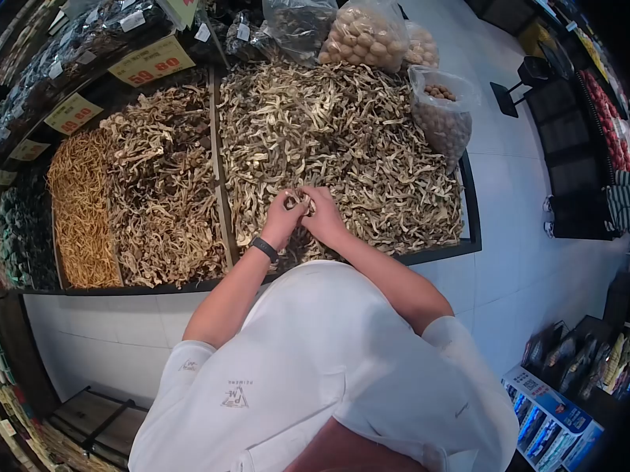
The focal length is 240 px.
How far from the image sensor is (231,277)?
1.406 ft

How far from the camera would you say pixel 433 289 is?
38.5cm

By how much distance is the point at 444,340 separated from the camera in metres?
0.278

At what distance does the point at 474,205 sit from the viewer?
2.145 ft

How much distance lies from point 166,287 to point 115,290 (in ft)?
0.908

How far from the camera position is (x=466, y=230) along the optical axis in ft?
2.248

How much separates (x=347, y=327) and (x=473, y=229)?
0.618 meters

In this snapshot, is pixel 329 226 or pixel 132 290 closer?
pixel 329 226

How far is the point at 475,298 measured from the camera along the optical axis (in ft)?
5.324

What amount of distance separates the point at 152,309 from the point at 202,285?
4.536 ft

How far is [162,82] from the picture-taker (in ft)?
1.731

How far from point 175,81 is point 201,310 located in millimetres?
674

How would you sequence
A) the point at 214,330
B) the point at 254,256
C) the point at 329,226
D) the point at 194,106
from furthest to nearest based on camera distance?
the point at 194,106
the point at 329,226
the point at 254,256
the point at 214,330

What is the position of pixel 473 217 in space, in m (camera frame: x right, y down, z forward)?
(0.516, -0.062, 0.659)

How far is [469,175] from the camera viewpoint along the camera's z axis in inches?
25.61

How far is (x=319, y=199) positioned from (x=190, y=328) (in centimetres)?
36.3

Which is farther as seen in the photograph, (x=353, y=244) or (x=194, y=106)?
(x=194, y=106)

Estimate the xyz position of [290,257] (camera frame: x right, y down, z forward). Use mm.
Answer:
(-68, 59, 664)

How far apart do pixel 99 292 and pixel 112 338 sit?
175.3cm

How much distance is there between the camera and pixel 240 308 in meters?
0.414

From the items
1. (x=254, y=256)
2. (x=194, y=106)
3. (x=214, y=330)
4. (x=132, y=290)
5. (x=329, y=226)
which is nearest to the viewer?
(x=214, y=330)

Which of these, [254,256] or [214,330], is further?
[254,256]

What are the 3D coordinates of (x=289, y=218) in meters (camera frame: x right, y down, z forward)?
(-0.054, -0.037, 0.502)
